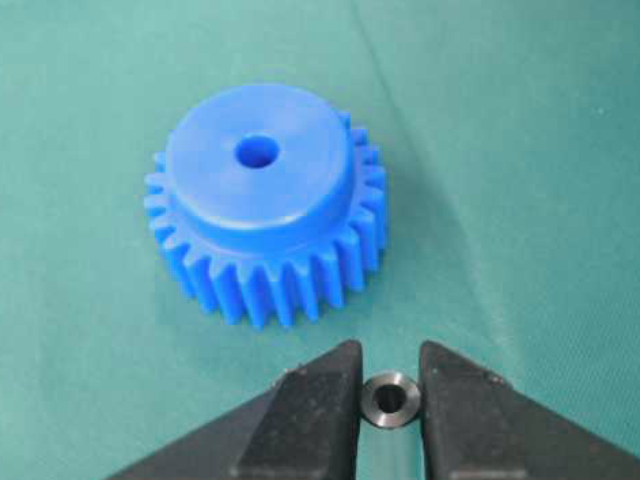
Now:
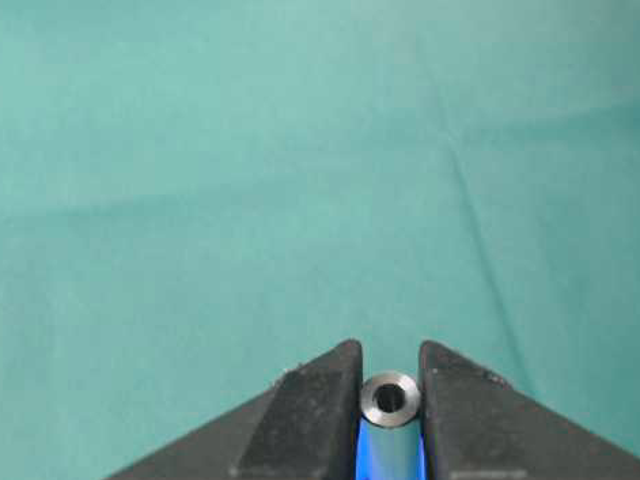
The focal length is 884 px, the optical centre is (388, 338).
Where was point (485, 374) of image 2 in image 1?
on the gripper
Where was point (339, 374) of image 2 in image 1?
on the gripper
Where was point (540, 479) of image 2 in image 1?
on the gripper
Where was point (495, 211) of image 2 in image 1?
out of view
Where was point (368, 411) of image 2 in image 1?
moved
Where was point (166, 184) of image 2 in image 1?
out of view
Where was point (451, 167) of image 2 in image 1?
out of view
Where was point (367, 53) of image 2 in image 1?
out of view
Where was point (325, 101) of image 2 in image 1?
out of view
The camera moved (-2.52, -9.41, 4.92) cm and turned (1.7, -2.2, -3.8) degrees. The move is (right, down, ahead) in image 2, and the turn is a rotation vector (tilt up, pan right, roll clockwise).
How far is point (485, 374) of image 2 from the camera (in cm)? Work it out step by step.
Match in image 1: it moves with the camera, so can't triangulate
Estimated depth ≈ 13.2 cm
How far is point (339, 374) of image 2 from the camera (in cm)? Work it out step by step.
Match in image 1: it moves with the camera, so can't triangulate
Estimated depth ≈ 12.9 cm
